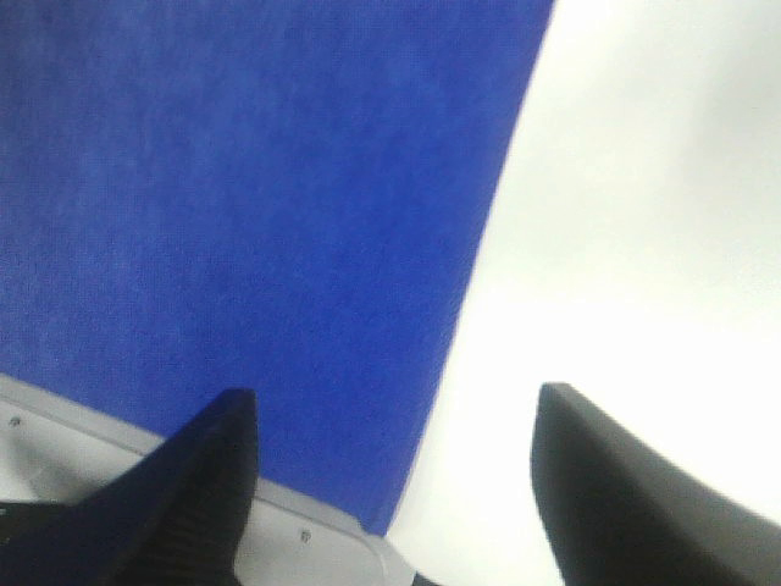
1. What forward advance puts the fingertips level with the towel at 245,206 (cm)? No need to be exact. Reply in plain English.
Counting only the direction the gripper points, the towel at 245,206 is ahead of the jaw tips by 15 centimetres.
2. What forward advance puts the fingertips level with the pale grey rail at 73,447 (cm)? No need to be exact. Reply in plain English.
Counting only the direction the gripper points, the pale grey rail at 73,447 is ahead of the jaw tips by 15 centimetres.
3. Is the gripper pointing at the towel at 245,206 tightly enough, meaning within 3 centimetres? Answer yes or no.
no
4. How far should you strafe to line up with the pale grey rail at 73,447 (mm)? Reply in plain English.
Measured left/right from the fingertips, the pale grey rail at 73,447 sits 151 millimetres left.
